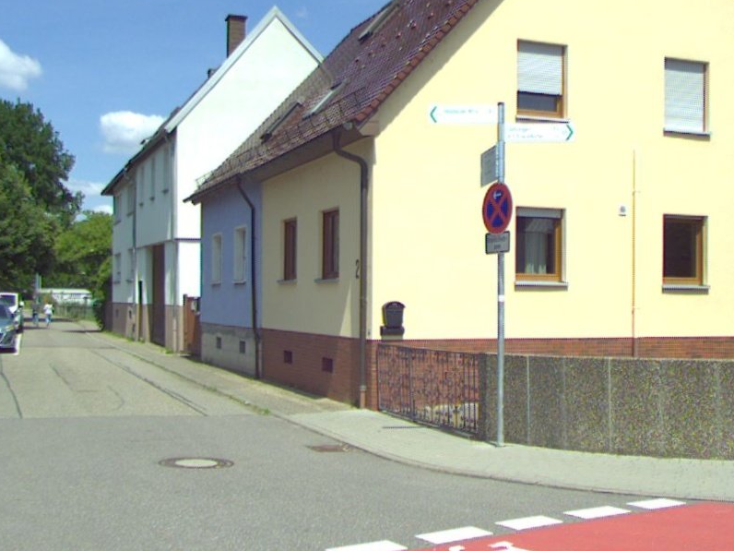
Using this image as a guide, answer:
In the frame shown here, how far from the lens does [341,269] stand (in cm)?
1554

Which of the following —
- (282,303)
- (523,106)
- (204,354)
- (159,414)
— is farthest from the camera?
(204,354)

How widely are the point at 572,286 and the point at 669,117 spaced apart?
11.8 ft

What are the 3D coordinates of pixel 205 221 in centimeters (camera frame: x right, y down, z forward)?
(-442, -141, 2485)

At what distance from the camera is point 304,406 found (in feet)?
48.2

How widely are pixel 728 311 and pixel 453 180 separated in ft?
20.0

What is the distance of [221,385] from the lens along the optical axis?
18343mm

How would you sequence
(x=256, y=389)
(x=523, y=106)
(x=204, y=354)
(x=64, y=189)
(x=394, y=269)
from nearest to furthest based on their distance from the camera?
(x=394, y=269) → (x=523, y=106) → (x=256, y=389) → (x=204, y=354) → (x=64, y=189)

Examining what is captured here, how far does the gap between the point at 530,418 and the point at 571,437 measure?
59 centimetres

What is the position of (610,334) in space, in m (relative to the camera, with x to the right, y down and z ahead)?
(4.19, 0.98, 15.88)

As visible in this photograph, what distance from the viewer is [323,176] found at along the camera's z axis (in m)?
16.5

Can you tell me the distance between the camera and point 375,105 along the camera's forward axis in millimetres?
14065

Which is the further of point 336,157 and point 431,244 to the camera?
point 336,157

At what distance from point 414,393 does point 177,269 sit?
56.2 ft

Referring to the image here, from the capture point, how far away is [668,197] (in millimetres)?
16358

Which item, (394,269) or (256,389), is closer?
(394,269)

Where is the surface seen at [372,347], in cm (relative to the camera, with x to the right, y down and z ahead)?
(7, 109, 1434)

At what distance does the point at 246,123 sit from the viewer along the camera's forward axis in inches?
1151

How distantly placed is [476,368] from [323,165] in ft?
20.6

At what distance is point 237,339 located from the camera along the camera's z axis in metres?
21.9

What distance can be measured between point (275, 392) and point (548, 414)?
7.62 m

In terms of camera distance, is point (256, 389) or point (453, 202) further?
point (256, 389)

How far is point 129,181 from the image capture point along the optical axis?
3900 centimetres
